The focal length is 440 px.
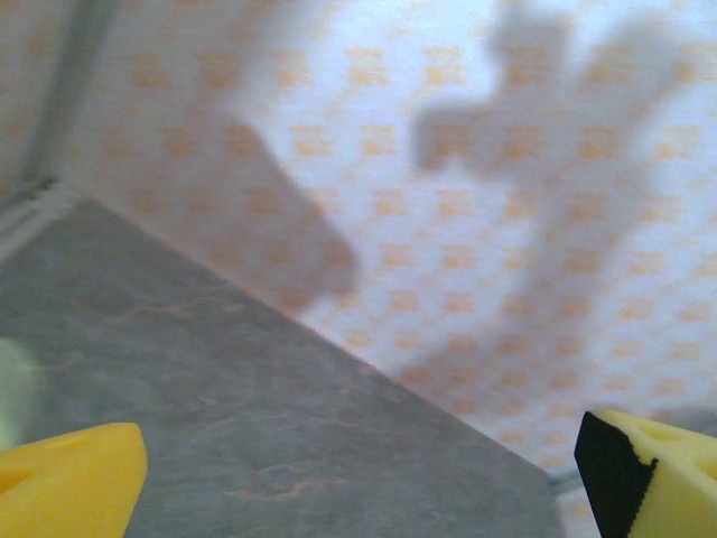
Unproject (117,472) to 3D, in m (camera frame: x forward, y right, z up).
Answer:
(0.085, -0.046, -0.039)

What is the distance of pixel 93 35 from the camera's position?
0.527m

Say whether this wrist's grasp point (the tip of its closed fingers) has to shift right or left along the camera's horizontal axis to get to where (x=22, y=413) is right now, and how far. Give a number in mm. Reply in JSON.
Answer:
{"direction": "left", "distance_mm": 338}

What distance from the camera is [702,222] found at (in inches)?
24.17

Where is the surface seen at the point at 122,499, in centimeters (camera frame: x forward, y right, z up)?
(8.7, -4.6, -4.6)

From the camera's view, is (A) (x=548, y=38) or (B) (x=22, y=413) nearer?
(B) (x=22, y=413)

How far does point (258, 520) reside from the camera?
0.539 metres

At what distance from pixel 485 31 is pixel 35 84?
54.1cm

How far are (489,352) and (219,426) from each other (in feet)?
1.596

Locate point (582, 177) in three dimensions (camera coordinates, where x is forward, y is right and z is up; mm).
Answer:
(593, 310, 125)

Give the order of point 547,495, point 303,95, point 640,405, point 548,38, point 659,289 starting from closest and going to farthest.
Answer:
point 548,38 < point 303,95 < point 659,289 < point 640,405 < point 547,495

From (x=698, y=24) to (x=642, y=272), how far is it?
34.3cm

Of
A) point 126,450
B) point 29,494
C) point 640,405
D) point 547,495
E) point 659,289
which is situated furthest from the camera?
point 547,495

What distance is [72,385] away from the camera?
49.6cm

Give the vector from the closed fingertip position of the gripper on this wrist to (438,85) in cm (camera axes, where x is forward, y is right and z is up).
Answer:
(44.6, 10.4, 26.1)

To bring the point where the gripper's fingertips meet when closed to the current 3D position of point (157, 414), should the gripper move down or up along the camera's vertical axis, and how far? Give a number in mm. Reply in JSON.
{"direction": "down", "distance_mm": 142}

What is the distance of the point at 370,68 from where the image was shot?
0.537 meters

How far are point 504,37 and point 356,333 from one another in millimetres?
520

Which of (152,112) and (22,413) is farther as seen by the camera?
(152,112)

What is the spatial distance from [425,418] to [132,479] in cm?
82.8

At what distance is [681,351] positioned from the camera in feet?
2.493

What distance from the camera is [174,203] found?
679mm

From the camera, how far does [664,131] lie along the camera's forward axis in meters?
0.546

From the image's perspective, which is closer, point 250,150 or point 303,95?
point 303,95

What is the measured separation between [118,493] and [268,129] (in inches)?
22.23

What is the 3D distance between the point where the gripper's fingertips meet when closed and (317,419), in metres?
0.630

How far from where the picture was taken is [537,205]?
62.3cm
